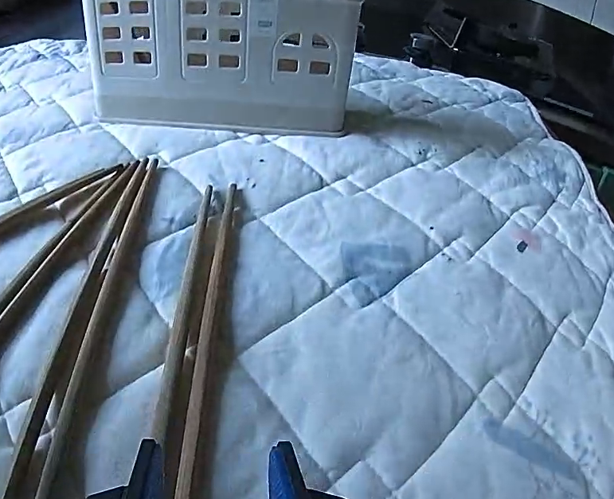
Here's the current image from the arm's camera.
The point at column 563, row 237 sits 31.0 cm from the camera.
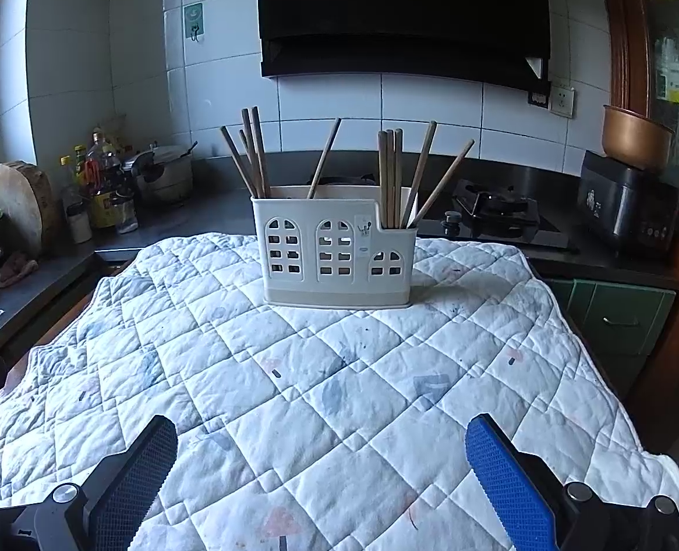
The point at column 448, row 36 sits 87.1 cm from the camera.
